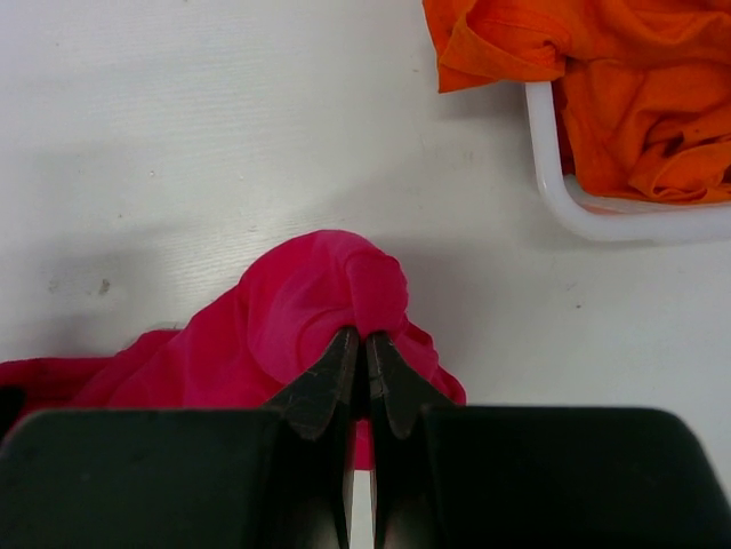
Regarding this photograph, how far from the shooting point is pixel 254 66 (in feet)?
1.086

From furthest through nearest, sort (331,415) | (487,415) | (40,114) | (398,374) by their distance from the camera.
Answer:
1. (40,114)
2. (398,374)
3. (331,415)
4. (487,415)

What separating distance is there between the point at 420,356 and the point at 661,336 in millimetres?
286

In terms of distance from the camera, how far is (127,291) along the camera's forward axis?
331mm

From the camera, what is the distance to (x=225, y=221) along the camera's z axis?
13.09 inches

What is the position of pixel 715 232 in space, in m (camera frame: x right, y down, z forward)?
(0.193, -0.022, 0.242)

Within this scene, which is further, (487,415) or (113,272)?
(113,272)

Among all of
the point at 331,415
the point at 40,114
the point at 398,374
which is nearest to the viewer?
the point at 331,415

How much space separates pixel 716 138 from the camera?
25.3cm

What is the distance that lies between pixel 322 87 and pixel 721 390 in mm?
387

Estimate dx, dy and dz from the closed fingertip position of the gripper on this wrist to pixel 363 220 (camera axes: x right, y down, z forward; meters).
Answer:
(0.002, -0.060, 0.187)

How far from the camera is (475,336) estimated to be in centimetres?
34.2

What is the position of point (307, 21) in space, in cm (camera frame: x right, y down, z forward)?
(-4.0, -18.7, 33.2)

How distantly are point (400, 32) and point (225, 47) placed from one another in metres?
0.130

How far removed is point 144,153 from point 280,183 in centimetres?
10.2

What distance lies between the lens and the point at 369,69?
334 mm

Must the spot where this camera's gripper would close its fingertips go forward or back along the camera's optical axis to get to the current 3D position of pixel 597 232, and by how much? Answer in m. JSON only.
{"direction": "forward", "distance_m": 0.092}

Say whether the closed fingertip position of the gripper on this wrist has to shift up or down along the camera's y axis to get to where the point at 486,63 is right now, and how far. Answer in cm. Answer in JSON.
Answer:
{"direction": "up", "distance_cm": 13.1}

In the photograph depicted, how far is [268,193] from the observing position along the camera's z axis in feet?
1.093

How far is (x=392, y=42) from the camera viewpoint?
1.098 ft

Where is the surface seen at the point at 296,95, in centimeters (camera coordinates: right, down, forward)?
(-4.8, -13.1, 33.3)

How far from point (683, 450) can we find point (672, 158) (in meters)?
0.288

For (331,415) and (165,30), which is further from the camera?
(165,30)

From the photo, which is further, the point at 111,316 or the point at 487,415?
the point at 111,316

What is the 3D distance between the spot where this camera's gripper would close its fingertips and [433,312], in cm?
19.9

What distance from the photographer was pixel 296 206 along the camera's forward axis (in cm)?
33.4
